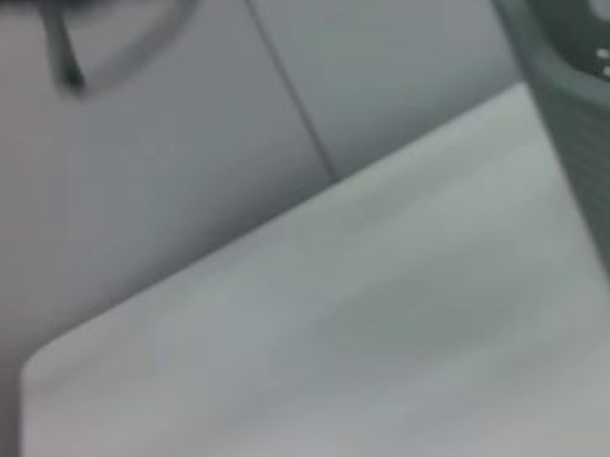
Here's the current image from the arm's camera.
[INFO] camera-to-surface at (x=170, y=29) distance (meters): 0.799
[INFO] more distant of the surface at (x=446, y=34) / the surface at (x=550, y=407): surface at (x=446, y=34)
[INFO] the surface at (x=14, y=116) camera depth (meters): 0.783
